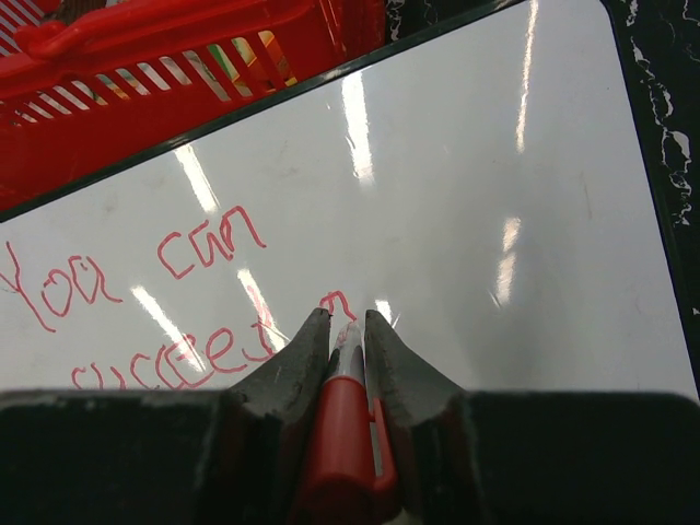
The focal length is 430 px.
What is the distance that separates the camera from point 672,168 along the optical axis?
32.8cm

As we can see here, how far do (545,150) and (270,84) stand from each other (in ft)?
0.522

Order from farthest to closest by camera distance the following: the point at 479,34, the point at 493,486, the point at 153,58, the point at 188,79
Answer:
the point at 188,79 → the point at 153,58 → the point at 479,34 → the point at 493,486

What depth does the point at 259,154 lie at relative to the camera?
0.709 ft

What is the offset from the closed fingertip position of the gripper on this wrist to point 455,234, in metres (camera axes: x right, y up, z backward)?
(0.051, 0.035, -0.059)

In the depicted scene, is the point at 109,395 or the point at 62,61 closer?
the point at 109,395

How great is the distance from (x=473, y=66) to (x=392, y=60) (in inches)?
1.45

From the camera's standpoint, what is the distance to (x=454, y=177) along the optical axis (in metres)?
0.203

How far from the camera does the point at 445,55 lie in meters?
0.193

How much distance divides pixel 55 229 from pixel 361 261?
0.579ft

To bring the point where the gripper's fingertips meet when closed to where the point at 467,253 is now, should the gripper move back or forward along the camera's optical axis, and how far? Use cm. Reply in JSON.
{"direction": "forward", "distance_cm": 6.0}

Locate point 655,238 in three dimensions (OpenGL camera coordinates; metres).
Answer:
(0.138, 0.013, -0.194)

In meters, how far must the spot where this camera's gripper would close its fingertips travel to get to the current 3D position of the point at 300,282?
0.083

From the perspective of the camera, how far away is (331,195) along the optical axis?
214 millimetres

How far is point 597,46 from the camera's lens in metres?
0.183

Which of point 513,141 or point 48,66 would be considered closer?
point 513,141

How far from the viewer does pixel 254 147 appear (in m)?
0.215

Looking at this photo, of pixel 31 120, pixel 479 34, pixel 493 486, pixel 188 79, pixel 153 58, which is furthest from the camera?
pixel 31 120

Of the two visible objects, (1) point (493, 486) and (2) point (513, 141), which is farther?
(2) point (513, 141)

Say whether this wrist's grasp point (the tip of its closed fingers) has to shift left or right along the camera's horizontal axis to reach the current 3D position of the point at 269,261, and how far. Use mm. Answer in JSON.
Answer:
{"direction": "left", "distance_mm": 43}

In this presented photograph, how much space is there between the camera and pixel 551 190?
7.76 inches

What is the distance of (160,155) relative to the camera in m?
0.224

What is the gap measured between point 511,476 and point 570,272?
0.642 ft

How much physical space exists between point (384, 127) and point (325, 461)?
6.59 inches

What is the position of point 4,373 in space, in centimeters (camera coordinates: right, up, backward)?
(-22.6, -6.9, -27.3)

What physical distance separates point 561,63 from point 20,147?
0.366m

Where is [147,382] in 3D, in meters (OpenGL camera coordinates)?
(-0.125, -0.069, -0.256)
